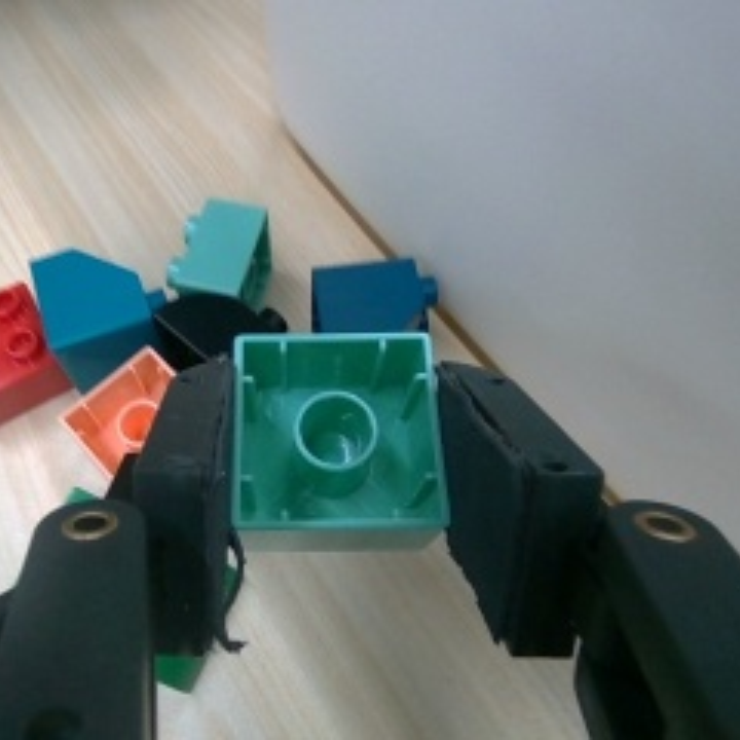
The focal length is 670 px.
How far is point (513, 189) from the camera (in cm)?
14.2
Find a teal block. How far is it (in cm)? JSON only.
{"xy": [226, 266], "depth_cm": 18.7}
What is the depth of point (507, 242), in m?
0.154
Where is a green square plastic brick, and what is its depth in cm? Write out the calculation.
Location: (337, 482)
Endpoints: (335, 337), (342, 550)
Size in the image = √((342 − 335)² + (550 − 337)²) = 213 px
Physical size ≈ 3.2 cm
Depth = focal length × physical size / size in the image = 670 × 3.2 / 213 = 10.1 cm
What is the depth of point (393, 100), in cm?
16.5
